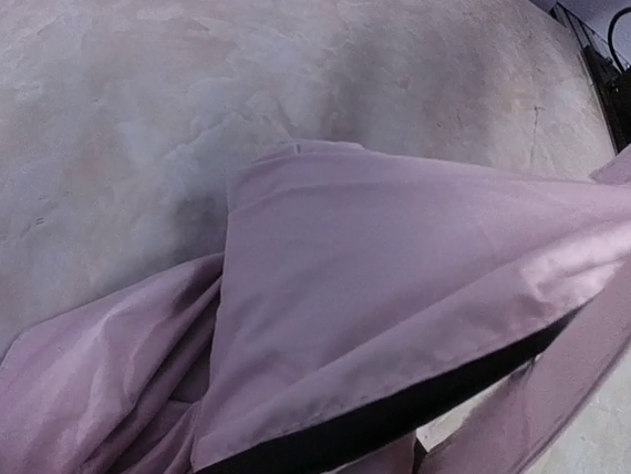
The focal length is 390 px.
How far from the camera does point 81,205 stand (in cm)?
11.9

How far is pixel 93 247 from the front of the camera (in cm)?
11.6

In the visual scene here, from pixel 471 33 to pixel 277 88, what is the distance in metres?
0.178

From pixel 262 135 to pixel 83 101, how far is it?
78 mm

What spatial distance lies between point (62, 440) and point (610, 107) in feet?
1.441

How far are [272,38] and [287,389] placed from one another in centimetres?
17.1

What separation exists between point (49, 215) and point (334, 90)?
0.134 meters

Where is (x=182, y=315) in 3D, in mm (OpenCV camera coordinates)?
(-39, 22, 107)

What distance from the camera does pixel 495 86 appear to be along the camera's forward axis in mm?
225

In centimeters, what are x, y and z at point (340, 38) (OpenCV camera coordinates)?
(1.4, -10.9, 19.6)

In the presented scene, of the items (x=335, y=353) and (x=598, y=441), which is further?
(x=598, y=441)

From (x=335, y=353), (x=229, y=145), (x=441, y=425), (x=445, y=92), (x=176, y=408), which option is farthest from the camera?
(x=445, y=92)

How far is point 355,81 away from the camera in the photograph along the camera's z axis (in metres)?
0.183

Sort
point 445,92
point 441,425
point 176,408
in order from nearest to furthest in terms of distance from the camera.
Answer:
1. point 176,408
2. point 441,425
3. point 445,92

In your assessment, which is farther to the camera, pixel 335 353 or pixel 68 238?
pixel 68 238

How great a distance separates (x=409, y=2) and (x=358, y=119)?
14.1 cm

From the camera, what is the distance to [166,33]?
0.535 feet

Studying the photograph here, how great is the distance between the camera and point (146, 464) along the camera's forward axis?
8.7 cm

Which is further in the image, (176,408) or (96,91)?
(96,91)

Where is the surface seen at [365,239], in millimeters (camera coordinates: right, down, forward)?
(11, 1, 82)

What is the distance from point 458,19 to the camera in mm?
254

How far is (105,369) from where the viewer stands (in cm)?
9.1

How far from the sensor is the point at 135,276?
0.116m
